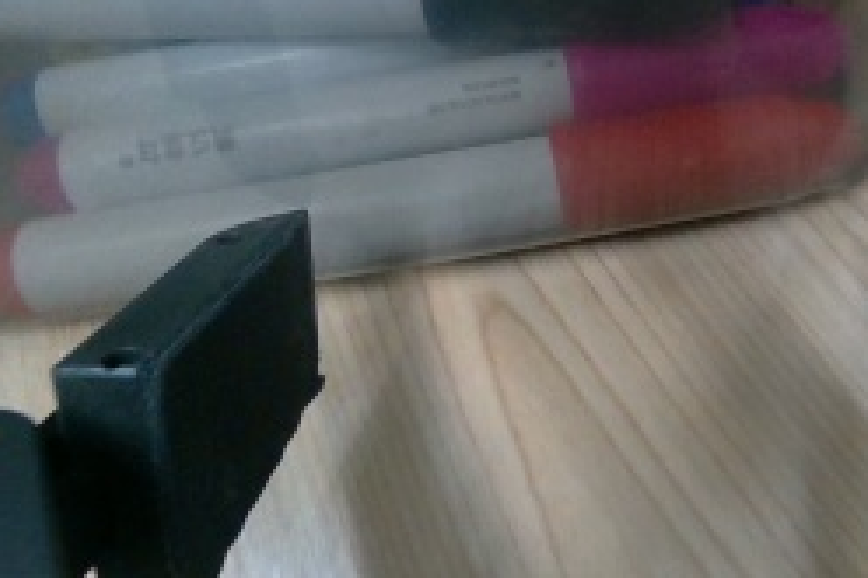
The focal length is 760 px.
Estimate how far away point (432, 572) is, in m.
0.102
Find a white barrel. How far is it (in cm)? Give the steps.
Pixel: (491, 99)
Edge pixels: (302, 90), (315, 169)
Apparent span = √((315 − 302)² + (169 − 90)²) = 80 px
Physical span ≈ 1.2 cm
Depth = focal length × physical span ÷ apparent span = 760 × 1.2 ÷ 80 = 11.4 cm
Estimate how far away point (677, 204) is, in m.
0.121
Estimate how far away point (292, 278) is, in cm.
8.5
